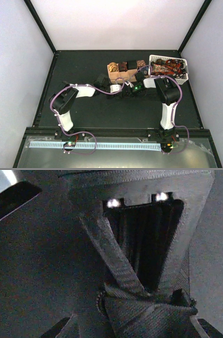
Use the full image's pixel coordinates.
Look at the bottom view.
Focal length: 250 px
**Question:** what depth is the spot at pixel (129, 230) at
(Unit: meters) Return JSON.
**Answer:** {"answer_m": 0.131}

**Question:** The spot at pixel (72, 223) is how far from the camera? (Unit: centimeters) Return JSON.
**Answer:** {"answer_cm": 17.8}

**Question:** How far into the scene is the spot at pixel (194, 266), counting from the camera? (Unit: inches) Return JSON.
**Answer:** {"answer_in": 5.9}

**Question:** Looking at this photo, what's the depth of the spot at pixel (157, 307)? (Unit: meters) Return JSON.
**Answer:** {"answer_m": 0.106}

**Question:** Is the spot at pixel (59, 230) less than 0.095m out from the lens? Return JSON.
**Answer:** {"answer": false}

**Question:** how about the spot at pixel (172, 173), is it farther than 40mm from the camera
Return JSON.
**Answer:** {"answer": true}

